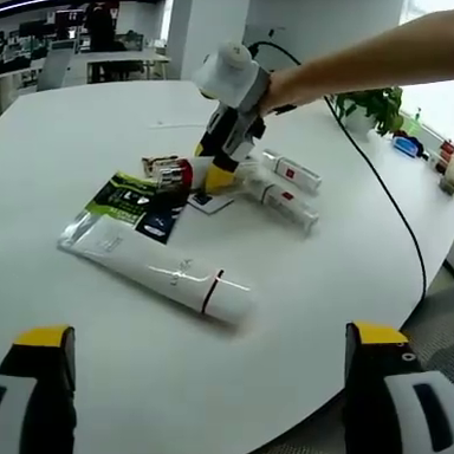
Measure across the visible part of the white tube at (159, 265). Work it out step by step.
Actual size ≈ 4.5 cm
Edges: (149, 288), (169, 246)
Size in the image = √((169 - 149)² + (288 - 246)²) = 47 px
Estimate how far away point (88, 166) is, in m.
0.38
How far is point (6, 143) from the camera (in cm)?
41.4
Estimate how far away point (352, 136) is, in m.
0.83
